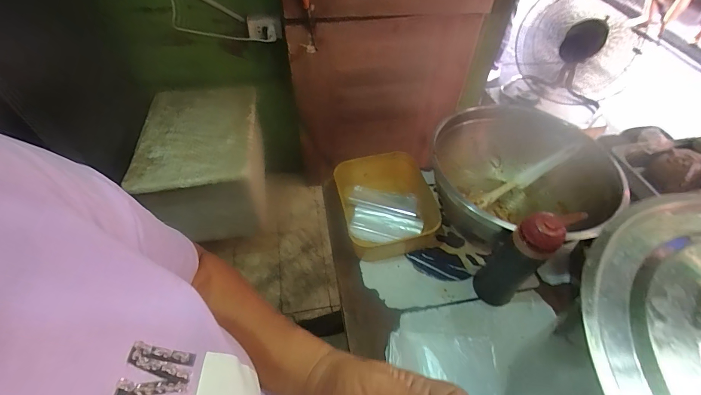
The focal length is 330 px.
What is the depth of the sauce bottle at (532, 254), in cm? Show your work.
Edges: (577, 212), (489, 304)
Real size ≈ 18.3 cm
Size in pixels = sqrt((577 - 489)^2 + (304 - 212)^2) = 127 px
Depth = focal length * real size / size in pixels = 330 * 18.3 / 127 = 47.6 cm
